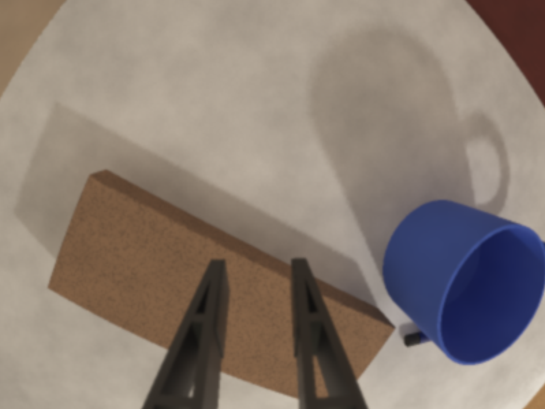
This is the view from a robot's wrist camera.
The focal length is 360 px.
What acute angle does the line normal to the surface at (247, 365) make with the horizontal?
90°
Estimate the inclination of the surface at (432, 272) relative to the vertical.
0°
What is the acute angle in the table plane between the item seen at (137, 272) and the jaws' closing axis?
31°
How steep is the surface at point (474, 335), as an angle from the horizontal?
90°
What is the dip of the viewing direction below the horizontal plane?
77°
